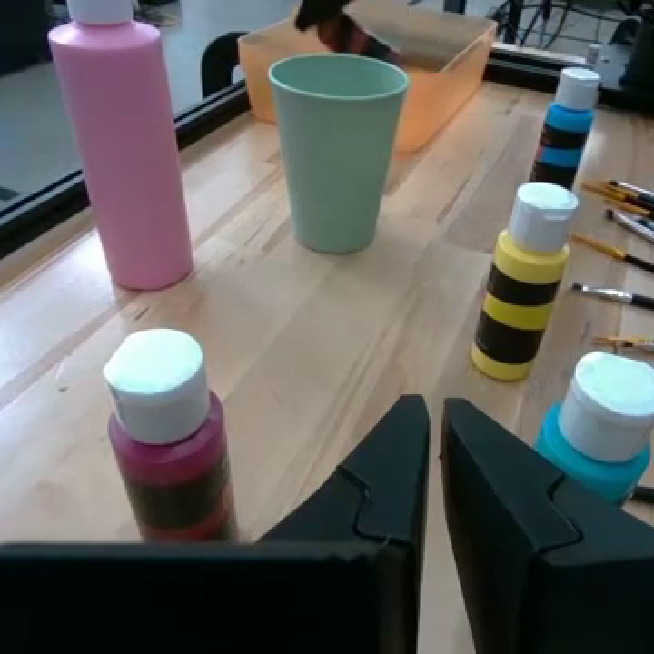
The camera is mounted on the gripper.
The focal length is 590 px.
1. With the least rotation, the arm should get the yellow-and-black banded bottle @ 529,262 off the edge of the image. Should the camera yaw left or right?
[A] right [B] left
B
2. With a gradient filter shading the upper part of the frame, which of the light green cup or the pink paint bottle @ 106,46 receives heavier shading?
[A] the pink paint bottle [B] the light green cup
A
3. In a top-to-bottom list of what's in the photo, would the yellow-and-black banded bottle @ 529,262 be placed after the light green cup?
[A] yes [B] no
A
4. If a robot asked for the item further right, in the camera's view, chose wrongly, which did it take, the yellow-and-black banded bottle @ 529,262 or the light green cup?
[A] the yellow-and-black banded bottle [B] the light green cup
B
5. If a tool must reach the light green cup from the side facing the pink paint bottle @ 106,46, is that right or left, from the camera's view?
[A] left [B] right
A
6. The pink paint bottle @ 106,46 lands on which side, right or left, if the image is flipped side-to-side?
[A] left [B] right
B
